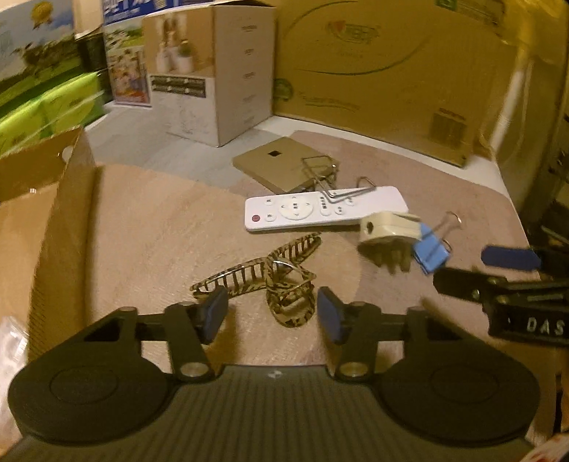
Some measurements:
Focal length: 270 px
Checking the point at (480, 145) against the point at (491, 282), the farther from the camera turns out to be the point at (480, 145).
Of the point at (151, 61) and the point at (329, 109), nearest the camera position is the point at (151, 61).
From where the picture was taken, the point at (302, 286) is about 19.0cm away.
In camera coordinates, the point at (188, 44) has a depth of 24.3cm.
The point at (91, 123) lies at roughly 39.2cm from the camera.
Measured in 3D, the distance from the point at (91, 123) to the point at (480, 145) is 76.1cm.
